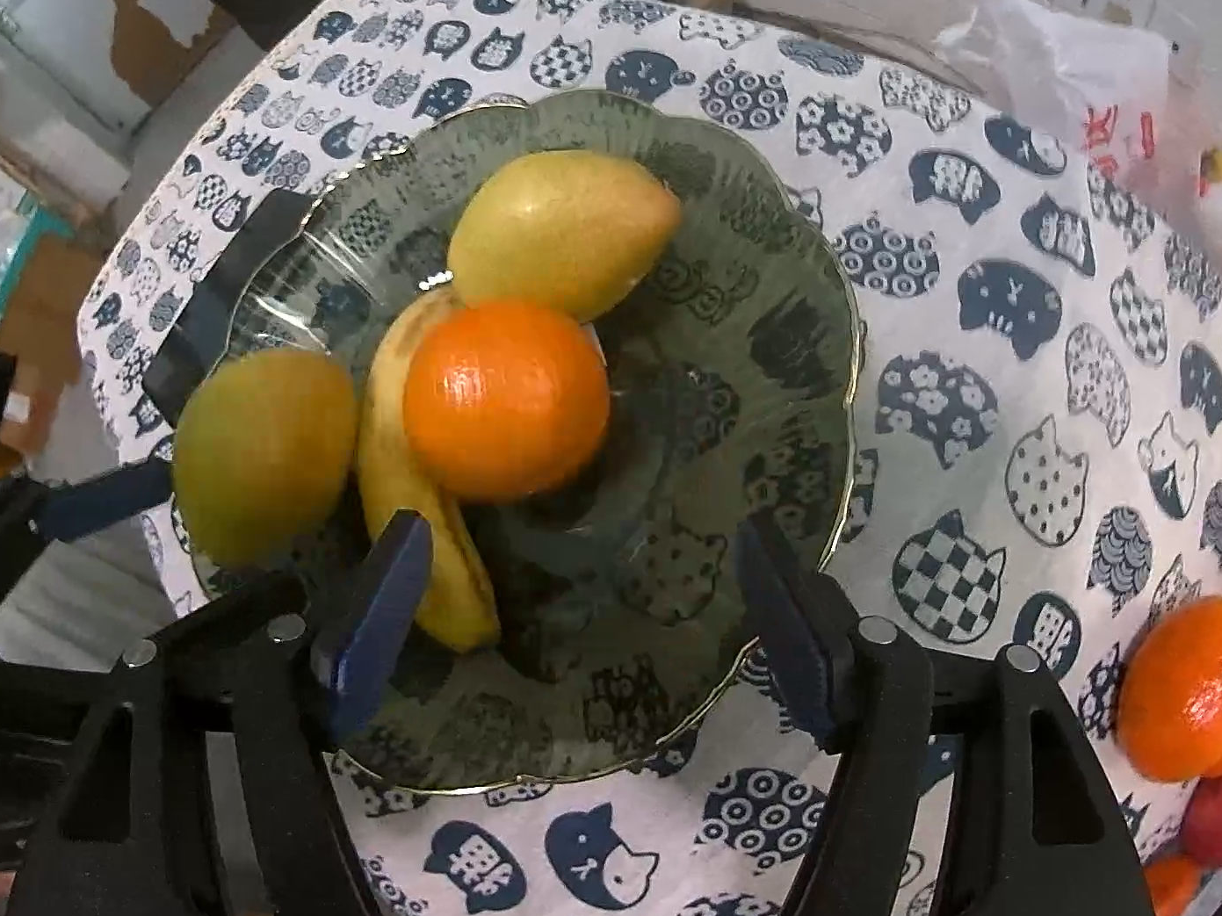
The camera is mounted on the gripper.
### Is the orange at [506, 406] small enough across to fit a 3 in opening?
yep

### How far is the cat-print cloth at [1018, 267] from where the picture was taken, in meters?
0.14 m

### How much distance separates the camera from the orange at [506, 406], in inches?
6 in

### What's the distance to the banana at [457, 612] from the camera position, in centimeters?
16 cm

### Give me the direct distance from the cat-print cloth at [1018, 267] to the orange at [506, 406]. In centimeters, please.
18 cm

